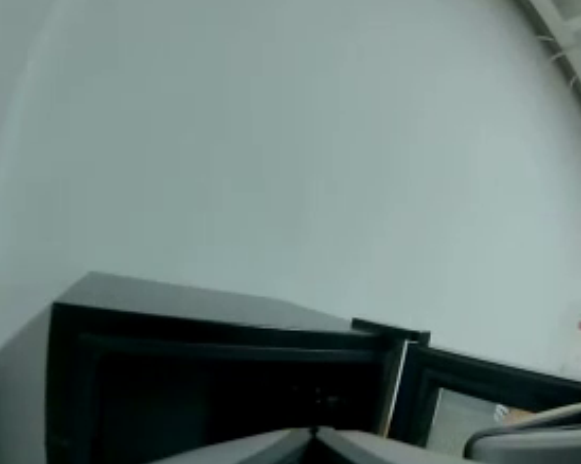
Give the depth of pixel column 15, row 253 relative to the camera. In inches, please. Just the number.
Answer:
17.2
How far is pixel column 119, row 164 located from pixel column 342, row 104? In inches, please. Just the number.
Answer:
20.5
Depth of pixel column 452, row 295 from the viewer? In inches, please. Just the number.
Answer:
38.5
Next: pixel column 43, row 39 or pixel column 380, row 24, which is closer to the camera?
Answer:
pixel column 43, row 39
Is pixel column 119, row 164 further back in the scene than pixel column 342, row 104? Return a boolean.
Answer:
False
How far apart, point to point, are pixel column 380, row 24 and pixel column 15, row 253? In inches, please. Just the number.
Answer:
40.5
